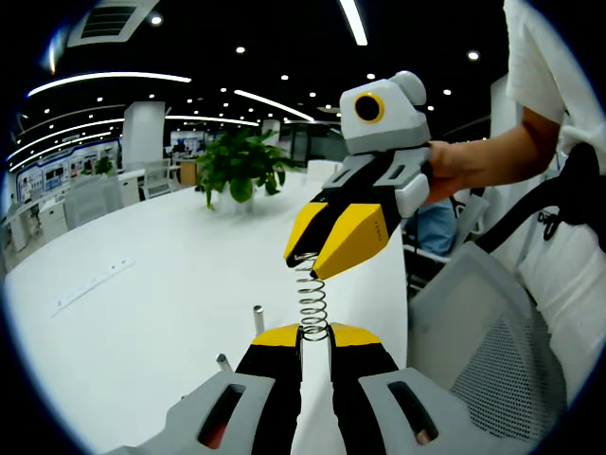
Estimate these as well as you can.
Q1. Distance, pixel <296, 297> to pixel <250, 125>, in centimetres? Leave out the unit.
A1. 638

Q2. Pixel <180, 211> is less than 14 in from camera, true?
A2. Nope.

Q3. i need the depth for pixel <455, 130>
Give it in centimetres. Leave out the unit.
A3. 371

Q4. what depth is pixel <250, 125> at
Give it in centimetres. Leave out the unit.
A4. 542

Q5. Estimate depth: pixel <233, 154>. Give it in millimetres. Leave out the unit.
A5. 567

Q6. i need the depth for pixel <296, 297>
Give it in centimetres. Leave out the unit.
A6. 34

